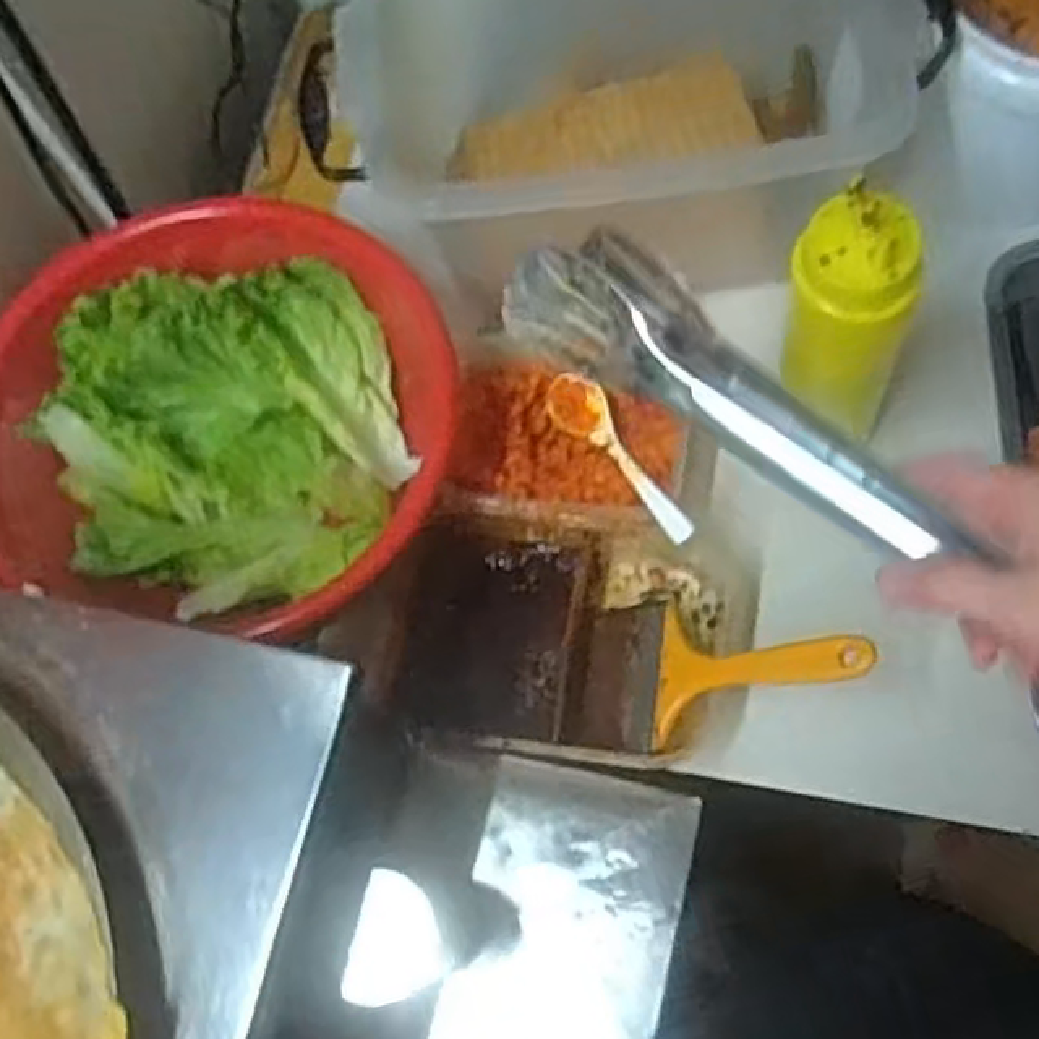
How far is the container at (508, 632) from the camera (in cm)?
69.3
